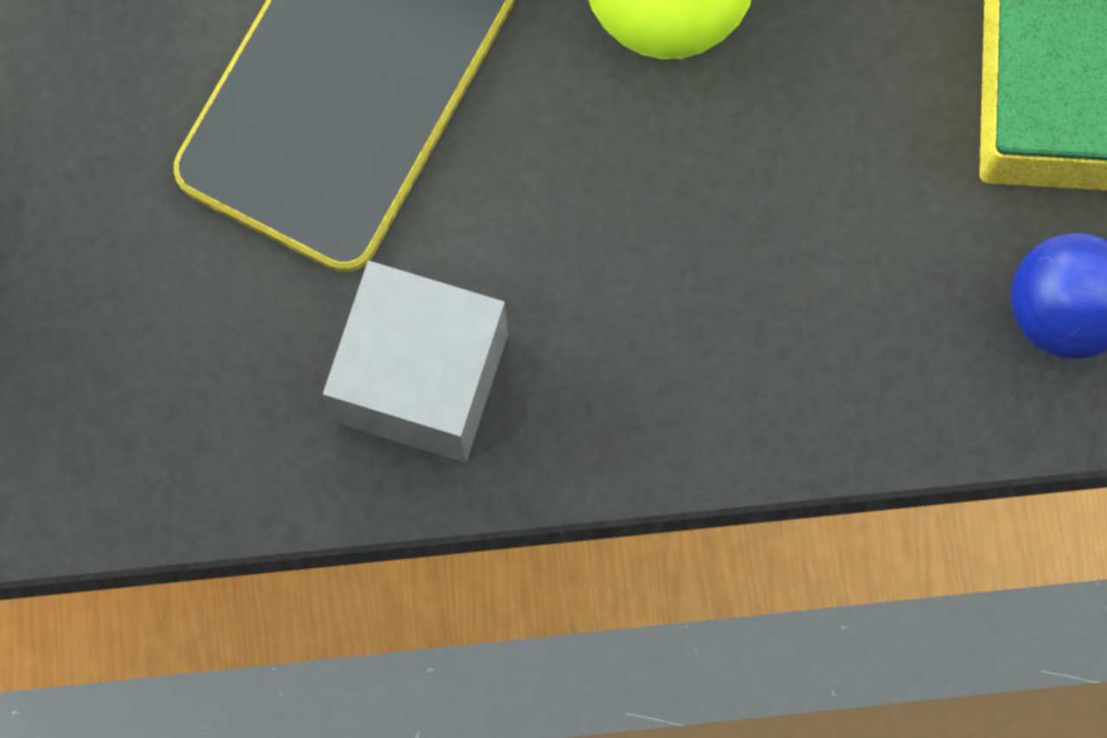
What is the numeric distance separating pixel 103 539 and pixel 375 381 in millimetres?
116

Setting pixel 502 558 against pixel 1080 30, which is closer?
pixel 1080 30

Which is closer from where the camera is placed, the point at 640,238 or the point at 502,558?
the point at 640,238

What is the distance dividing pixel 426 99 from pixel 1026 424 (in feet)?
0.780

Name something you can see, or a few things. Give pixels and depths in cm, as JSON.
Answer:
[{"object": "ball", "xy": [1064, 295], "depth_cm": 83.5}]

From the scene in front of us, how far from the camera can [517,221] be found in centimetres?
88.3

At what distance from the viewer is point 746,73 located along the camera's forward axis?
895mm

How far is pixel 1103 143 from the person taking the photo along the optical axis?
33.34 inches

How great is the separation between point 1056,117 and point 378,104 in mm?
235

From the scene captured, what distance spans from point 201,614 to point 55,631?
0.104 metres

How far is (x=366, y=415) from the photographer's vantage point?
0.835m

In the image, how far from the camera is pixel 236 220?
88.2 centimetres

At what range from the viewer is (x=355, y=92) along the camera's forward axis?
88.6cm

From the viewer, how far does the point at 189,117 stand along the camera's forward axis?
0.892 metres

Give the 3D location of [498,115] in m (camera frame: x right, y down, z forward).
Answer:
(-0.020, -0.090, 0.892)

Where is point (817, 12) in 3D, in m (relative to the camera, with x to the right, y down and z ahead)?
(0.095, -0.128, 0.900)

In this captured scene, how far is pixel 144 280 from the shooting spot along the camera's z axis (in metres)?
0.879

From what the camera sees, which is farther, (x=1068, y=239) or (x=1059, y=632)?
(x=1068, y=239)
